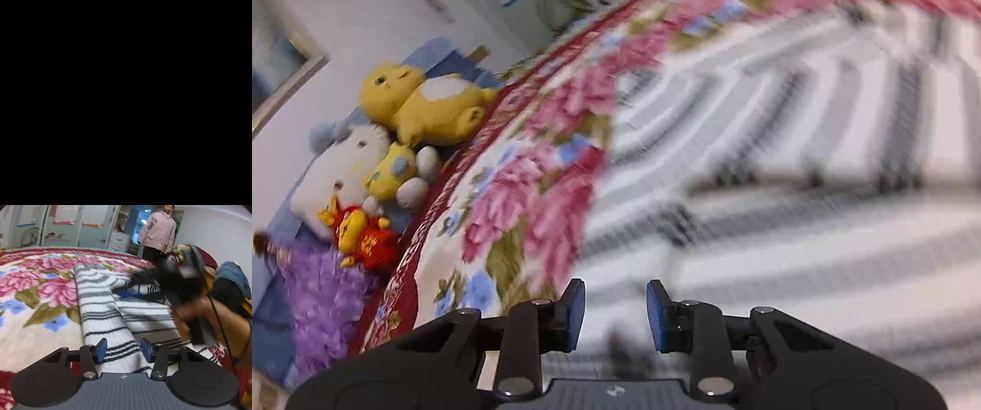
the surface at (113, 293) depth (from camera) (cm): 36.4
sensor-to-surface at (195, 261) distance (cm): 15.5
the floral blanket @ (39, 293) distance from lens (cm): 28.0
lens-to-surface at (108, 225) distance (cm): 182.1
